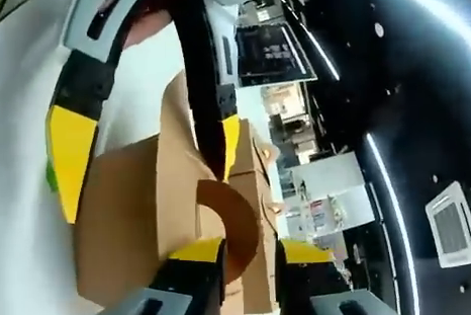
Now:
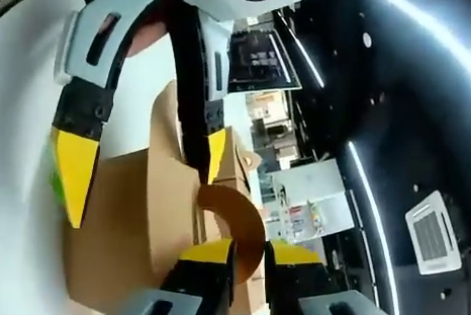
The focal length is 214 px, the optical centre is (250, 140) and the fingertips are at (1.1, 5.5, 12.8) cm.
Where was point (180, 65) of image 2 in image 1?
[187, 51]
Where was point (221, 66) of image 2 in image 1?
[230, 50]
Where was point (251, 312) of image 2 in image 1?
[272, 309]
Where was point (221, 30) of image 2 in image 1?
[227, 16]
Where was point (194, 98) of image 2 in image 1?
[205, 85]
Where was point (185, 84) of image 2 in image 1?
[194, 70]
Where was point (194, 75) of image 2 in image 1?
[203, 60]
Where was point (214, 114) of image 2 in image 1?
[227, 99]
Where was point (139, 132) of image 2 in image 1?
[151, 125]
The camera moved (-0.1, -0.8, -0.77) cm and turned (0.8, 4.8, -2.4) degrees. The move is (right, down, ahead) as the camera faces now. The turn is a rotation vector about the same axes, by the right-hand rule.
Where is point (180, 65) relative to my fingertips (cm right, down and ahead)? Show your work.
In image 1: (187, 51)
Lens distortion: too large to triangulate
Depth by eye ≈ 13.5 cm
Right of the camera ≈ -4.8 cm
Down from the camera ≈ -5.2 cm
Offset = (right, down, depth) - fingertips = (-4.8, -5.2, 13.5) - (1.1, 5.5, 12.8) = (-5.9, -10.7, 0.7) cm
Would the fingertips close on that exact spot? no
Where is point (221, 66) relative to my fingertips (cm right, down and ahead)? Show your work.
In image 1: (230, 50)
Lens distortion: too large to triangulate
Depth by eye ≈ 14.3 cm
Right of the camera ≈ -2.0 cm
Down from the camera ≈ -5.2 cm
Offset = (right, down, depth) - fingertips = (-2.0, -5.2, 14.3) - (1.1, 5.5, 12.8) = (-3.1, -10.7, 1.5) cm
Would the fingertips close on that exact spot? no
